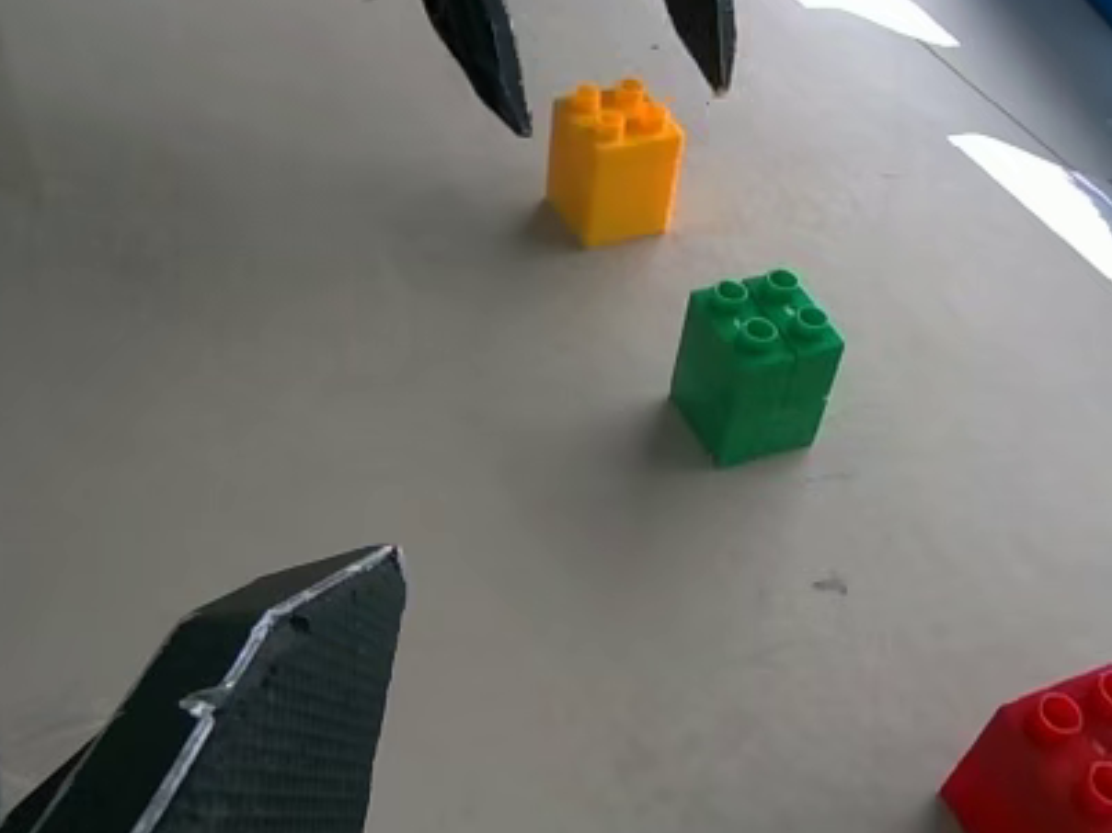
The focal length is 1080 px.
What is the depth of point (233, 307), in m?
0.295
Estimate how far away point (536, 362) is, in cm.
29.7
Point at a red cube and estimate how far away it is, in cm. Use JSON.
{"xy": [1074, 779], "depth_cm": 19.8}
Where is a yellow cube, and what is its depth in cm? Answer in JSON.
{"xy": [613, 136], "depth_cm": 31.1}
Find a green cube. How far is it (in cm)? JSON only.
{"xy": [760, 346], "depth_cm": 25.9}
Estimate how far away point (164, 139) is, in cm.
34.1
